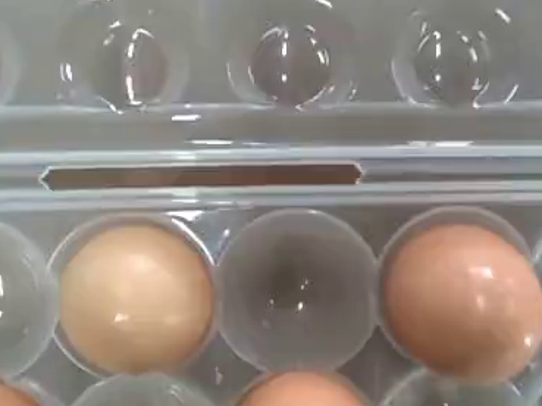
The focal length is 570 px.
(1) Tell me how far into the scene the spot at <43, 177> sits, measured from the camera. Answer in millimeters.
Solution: The spot at <43, 177> sits about 155 mm away.
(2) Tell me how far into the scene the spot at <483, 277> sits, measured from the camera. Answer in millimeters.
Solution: The spot at <483, 277> sits about 145 mm away.
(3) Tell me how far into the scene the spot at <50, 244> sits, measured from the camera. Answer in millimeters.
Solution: The spot at <50, 244> sits about 167 mm away.
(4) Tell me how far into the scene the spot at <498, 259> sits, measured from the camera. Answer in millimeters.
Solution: The spot at <498, 259> sits about 147 mm away.
